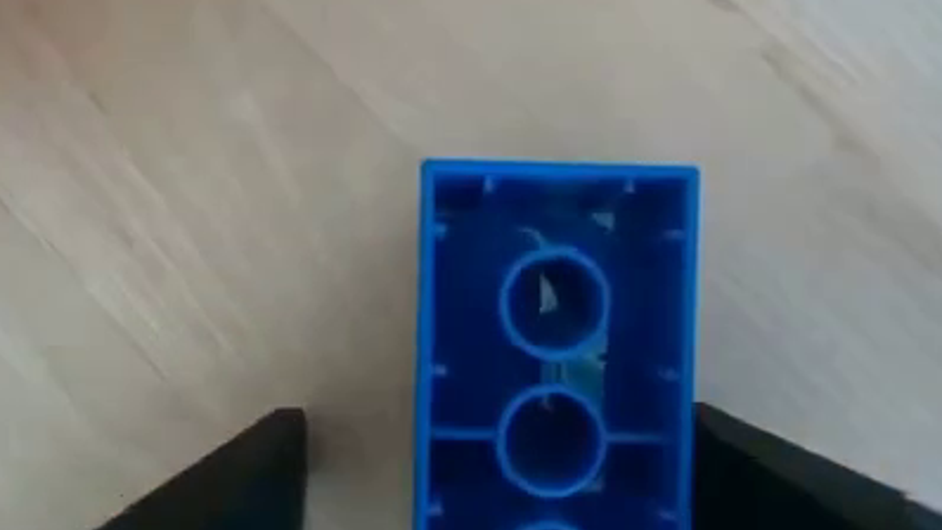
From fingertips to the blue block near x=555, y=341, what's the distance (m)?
Looks like 0.029 metres.
